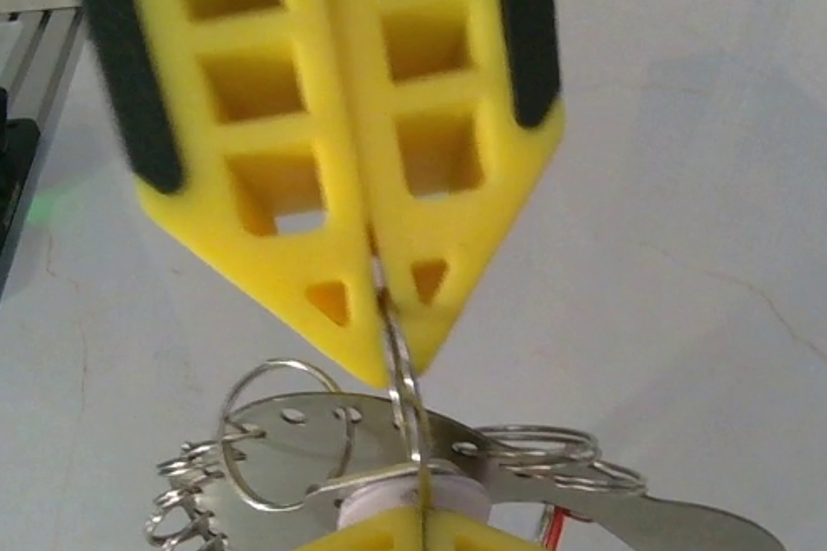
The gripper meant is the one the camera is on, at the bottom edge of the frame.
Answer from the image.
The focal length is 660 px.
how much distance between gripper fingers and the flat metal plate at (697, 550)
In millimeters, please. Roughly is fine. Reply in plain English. approx 62 mm
